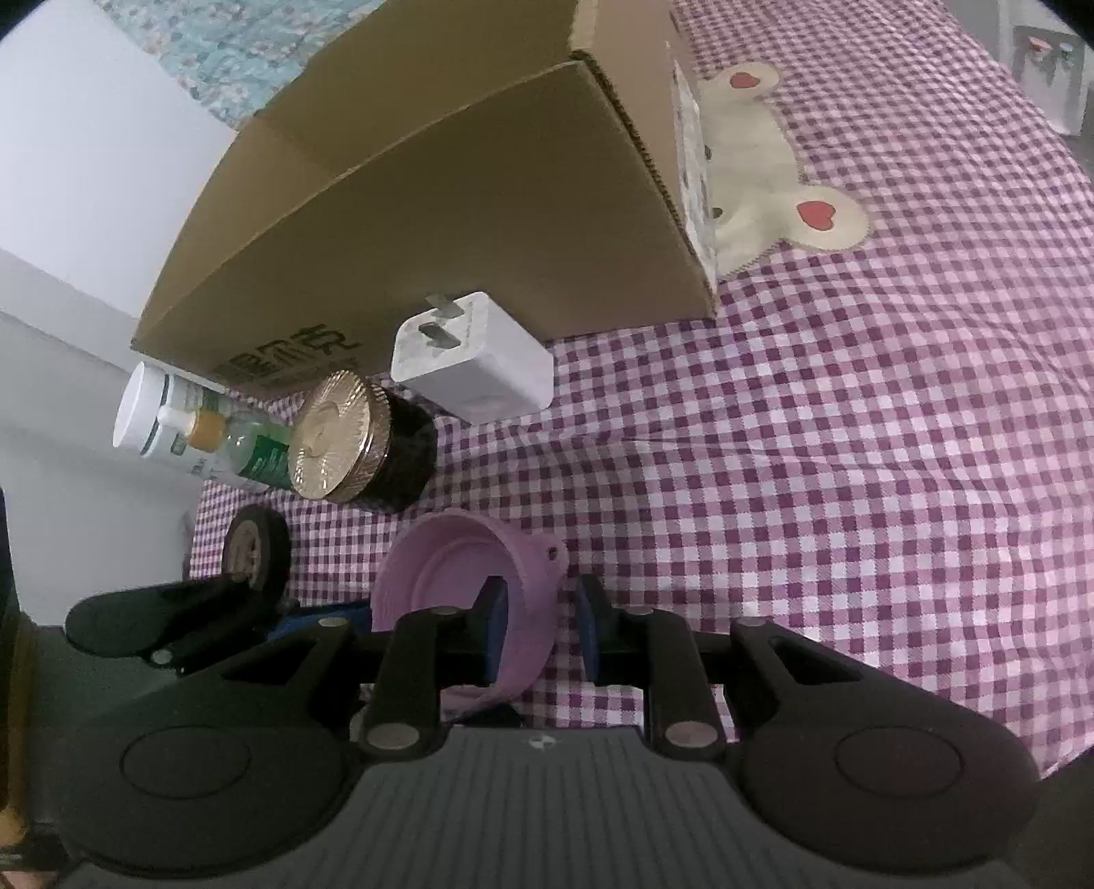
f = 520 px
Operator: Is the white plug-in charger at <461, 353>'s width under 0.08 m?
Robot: yes
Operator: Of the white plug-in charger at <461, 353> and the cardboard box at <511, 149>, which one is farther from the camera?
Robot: the white plug-in charger
